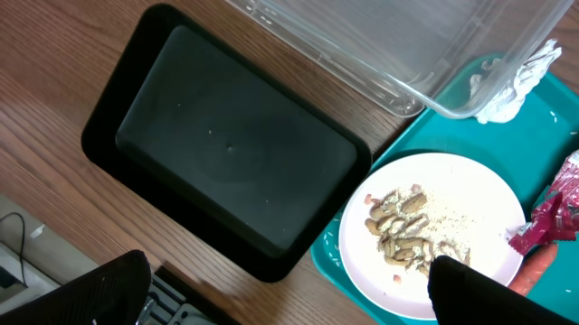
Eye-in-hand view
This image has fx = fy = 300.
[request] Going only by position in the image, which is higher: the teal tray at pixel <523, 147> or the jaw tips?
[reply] The teal tray at pixel <523, 147>.
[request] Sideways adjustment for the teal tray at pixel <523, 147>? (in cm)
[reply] Right: 24 cm.
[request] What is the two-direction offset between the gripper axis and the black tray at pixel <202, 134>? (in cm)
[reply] Left: 10 cm / down: 5 cm.
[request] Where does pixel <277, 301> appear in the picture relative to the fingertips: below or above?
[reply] Below.
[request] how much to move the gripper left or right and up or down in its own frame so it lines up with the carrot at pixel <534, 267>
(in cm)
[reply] Right: 25 cm / down: 16 cm.
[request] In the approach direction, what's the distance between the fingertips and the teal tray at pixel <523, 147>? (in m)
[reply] Around 0.21 m.
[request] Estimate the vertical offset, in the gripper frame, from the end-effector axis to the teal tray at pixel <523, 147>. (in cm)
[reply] Down: 4 cm.
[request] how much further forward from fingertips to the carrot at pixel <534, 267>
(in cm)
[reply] Around 15 cm.
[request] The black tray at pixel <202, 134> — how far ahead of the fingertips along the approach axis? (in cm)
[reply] Around 25 cm.
